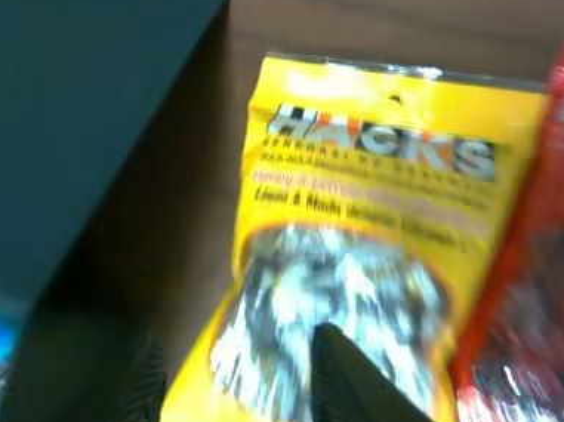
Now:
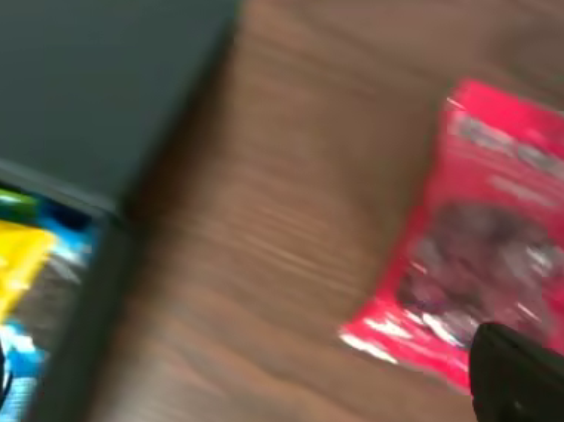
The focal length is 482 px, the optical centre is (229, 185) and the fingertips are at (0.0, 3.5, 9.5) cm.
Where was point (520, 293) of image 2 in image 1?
out of view
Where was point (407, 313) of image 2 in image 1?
[499, 414]
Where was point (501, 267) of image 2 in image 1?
out of view
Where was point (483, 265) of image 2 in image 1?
out of view
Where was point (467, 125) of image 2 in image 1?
out of view
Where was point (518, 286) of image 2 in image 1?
out of view
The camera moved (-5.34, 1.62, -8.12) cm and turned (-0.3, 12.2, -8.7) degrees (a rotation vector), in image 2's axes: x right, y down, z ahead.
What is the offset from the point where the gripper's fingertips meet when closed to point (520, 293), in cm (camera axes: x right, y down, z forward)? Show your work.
In image 1: out of view, so can't triangulate
Depth by eye ≈ 24.3 cm
Right of the camera = (x − centre x) × depth / focal length = (520 − 229) × 24.3 / 482 = 14.7 cm
Down from the camera = (y − centre y) × depth / focal length = (293 − 185) × 24.3 / 482 = 5.4 cm
From the fingertips = (right, down, depth) − fingertips = (14.7, 5.4, 24.3) − (0.0, 3.5, 9.5) = (14.7, 1.9, 14.8) cm
Between the fingers? no
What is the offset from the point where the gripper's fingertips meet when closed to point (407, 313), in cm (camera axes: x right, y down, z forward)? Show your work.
In image 1: (499, 414)
Lens distortion: small
Without the rotation = (499, 414) rotated by (0.3, -12.2, 8.7) degrees = (344, 420)
Shift in y = 420 − 313 = 107 px
Pixels from centre = 420 − 185 = 235 px
Depth = (focal length × move down − pixels from centre × move ahead) / shift = (482 × 1.62 − 235 × (-8.12)) / 107 = (780.84 − (-1908.2)) / 107 = 2689.04 / 107 = 25.1 cm
Right of the camera = (x − centre x) × depth / focal length = (407 − 229) × 25.1 / 482 = 9.3 cm
Down from the camera = (y − centre y) × depth / focal length = (313 − 185) × 25.1 / 482 = 6.7 cm
From the fingertips = (right, down, depth) − fingertips = (9.3, 6.7, 25.1) − (0.0, 3.5, 9.5) = (9.3, 3.2, 15.6) cm
Between the fingers? no
